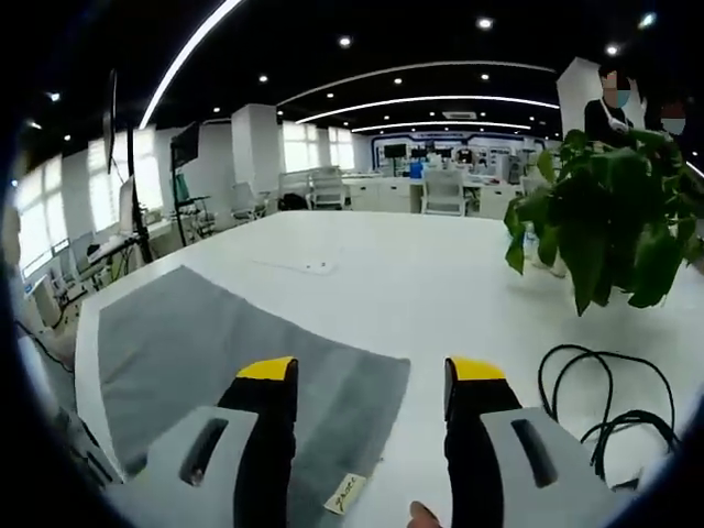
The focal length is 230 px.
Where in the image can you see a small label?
(344, 494)

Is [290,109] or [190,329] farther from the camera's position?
[290,109]

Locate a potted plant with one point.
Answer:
(611,220)

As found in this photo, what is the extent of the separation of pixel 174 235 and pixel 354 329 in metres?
2.523

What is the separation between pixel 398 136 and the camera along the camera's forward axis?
567.9cm

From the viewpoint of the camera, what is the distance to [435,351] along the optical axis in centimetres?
25.5

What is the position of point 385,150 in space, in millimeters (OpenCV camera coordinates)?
(532, -2681, 5470)

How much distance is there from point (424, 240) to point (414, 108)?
5.990 metres

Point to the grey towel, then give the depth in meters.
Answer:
[209,352], 0.252 meters

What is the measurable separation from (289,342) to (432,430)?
20.6 cm

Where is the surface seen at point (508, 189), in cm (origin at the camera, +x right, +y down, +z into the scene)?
(152.2, -70.0, 205.5)

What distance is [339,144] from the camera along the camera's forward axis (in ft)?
18.791

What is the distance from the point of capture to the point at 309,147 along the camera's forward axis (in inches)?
225.86

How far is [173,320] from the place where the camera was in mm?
311

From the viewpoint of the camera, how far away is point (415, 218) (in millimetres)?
877

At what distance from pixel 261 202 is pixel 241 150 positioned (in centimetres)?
142.1

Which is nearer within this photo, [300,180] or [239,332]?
[239,332]

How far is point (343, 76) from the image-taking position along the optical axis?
3.334 m

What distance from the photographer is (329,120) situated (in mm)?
5572

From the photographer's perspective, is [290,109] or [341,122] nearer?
[290,109]
